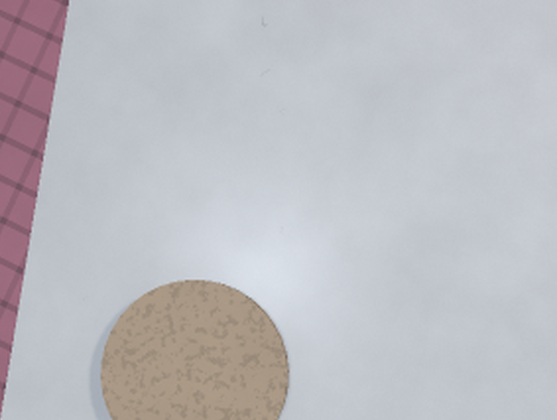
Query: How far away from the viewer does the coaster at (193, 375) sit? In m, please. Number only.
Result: 0.39
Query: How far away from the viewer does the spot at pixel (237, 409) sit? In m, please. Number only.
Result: 0.38
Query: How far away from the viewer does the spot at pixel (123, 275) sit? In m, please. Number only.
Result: 0.40
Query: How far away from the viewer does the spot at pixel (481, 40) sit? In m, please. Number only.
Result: 0.39
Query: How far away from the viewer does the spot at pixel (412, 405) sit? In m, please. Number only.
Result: 0.37
